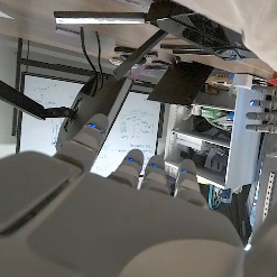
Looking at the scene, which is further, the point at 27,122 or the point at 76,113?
the point at 27,122

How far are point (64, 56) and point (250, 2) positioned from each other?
222.7cm

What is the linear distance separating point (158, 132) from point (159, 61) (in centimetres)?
145.4

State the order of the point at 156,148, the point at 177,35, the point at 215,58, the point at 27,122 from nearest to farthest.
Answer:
the point at 177,35, the point at 215,58, the point at 27,122, the point at 156,148

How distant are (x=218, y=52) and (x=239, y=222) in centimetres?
226.3

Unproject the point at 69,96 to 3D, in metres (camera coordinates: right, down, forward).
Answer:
(-0.509, -0.308, 2.172)

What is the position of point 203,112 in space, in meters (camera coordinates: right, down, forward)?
(0.642, -0.234, 2.346)

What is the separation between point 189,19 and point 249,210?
2.29 meters

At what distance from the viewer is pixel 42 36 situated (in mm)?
1106

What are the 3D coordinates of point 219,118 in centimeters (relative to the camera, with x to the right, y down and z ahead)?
(74.8, -17.3, 218.2)

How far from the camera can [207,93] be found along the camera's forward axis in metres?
2.32

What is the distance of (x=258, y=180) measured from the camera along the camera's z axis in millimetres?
2126

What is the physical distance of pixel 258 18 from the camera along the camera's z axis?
5.01 inches

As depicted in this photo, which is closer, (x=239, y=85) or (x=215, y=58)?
(x=215, y=58)

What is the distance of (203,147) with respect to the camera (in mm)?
2415

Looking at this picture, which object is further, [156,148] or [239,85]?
[156,148]

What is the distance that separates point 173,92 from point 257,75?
34.5cm

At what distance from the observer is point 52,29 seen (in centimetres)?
89.5

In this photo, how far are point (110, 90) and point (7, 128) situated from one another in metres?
1.70

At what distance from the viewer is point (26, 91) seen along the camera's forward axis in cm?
206.4

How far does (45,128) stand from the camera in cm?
221.4

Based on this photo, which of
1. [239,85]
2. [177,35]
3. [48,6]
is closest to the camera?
[177,35]

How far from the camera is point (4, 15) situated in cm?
80.1
